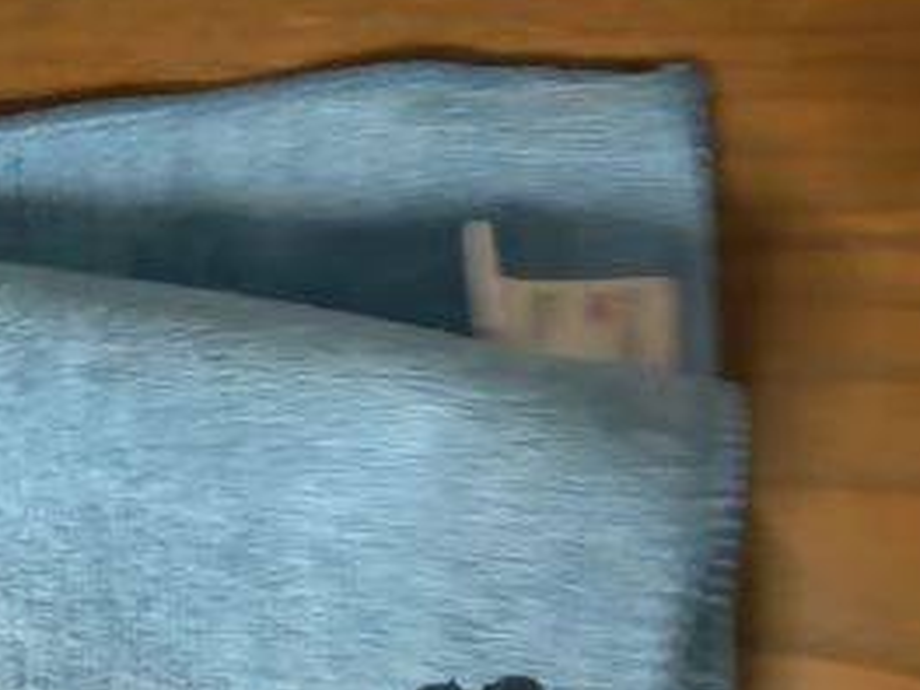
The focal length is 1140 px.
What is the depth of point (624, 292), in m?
0.167
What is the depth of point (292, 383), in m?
0.160
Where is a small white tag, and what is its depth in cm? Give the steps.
Pixel: (606, 320)
Endpoints: (469, 275), (676, 340)
Apparent size = √((676 - 469)² + (340 - 275)²) = 217 px
Actual size ≈ 3.2 cm
Distance from the camera = focal length · actual size / apparent size = 1140 · 3.2 / 217 = 16.8 cm
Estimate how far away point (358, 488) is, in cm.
16.1
